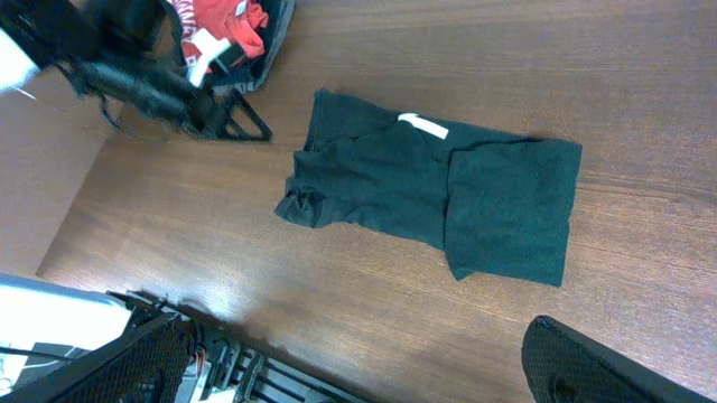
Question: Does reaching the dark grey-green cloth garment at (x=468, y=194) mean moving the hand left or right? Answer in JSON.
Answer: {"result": "right"}

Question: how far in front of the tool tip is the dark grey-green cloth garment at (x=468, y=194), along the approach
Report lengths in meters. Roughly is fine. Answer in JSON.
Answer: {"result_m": 0.36}

